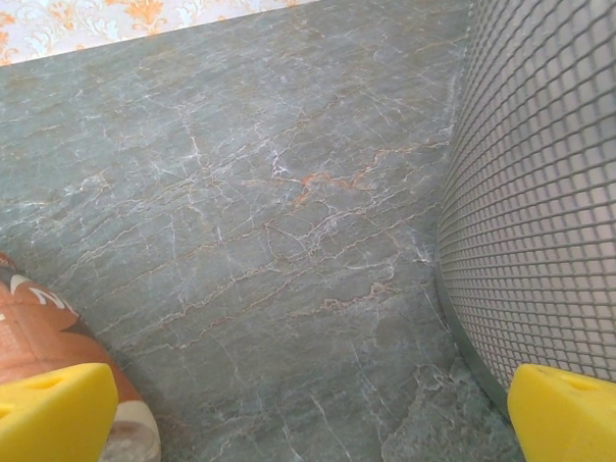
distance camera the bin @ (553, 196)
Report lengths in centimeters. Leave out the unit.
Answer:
9.0
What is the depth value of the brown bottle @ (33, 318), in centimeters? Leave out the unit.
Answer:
12.9
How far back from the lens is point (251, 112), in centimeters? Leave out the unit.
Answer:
28.7
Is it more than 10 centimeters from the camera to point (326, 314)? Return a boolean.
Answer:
true
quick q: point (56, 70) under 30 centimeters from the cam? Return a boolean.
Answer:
false
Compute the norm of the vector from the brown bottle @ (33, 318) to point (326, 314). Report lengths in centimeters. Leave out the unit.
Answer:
10.9
